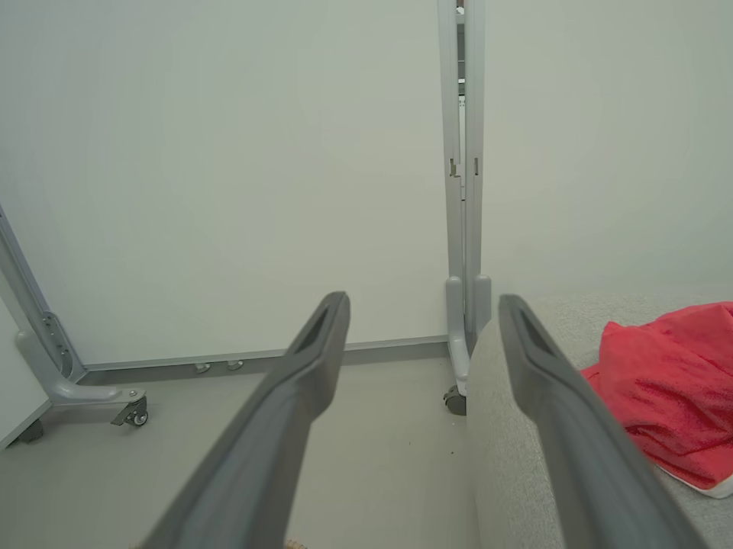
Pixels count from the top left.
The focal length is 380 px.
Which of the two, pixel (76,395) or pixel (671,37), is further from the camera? Pixel (76,395) sits farther back.
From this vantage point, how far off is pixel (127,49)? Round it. The camera is 28 inches from pixel (127,49).
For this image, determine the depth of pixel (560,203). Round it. It's about 30 inches away.
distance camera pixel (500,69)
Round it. I'd estimate 27 inches.
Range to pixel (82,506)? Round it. 28 inches.
